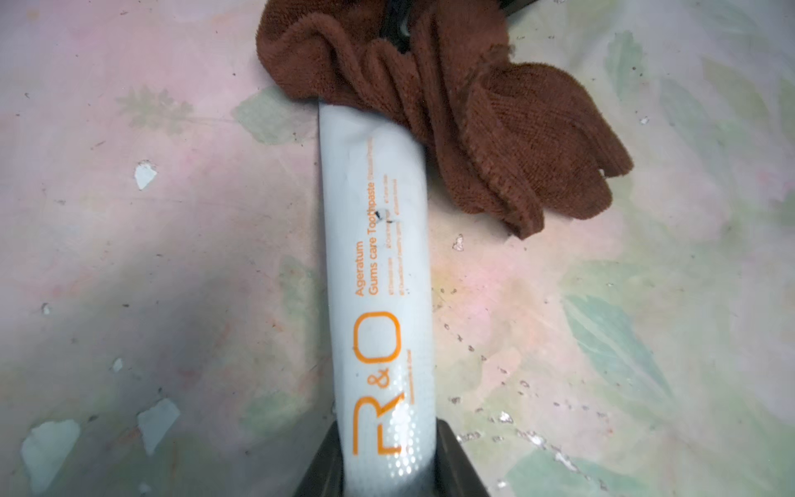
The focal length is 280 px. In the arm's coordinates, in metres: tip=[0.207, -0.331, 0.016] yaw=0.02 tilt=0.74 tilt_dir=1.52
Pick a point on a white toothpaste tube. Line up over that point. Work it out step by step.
White toothpaste tube: at (379, 266)
Spot straight below the gripper: (391, 417)
Offset right in the picture ~ -0.004 m
Offset up in the picture ~ 0.045 m
Picture right, in the arm's axes = (cos(yaw), sin(yaw)) = (cos(0.02), sin(0.02)) = (1.000, 0.020)
Picture up, in the arm's axes = (-sin(yaw), cos(yaw)) = (-0.020, 1.000)
Move = offset right * picture right + offset up * picture up = -0.004 * (1.000, 0.020) + 0.045 * (-0.020, 1.000) = (-0.005, 0.045) m
Goal = tip + move = (0.207, -0.331) + (-0.005, 0.045) = (0.202, -0.286) m
Distance to move = sqrt((-0.005)**2 + 0.045**2) = 0.045 m
Lined up before moving (within 0.02 m)? 0.045 >= 0.02, so no
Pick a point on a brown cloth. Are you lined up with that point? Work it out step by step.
Brown cloth: at (494, 129)
Spot straight below the gripper: (391, 417)
Offset right in the picture ~ 0.035 m
Offset up in the picture ~ 0.089 m
Picture right, in the arm's axes = (cos(yaw), sin(yaw)) = (cos(0.02), sin(0.02)) = (1.000, 0.020)
Picture up, in the arm's axes = (-sin(yaw), cos(yaw)) = (-0.020, 1.000)
Move = offset right * picture right + offset up * picture up = 0.035 * (1.000, 0.020) + 0.089 * (-0.020, 1.000) = (0.033, 0.090) m
Goal = tip + move = (0.207, -0.331) + (0.033, 0.090) = (0.240, -0.241) m
Distance to move = sqrt(0.033**2 + 0.090**2) = 0.096 m
Lined up (within 0.02 m)? 0.096 >= 0.02, so no
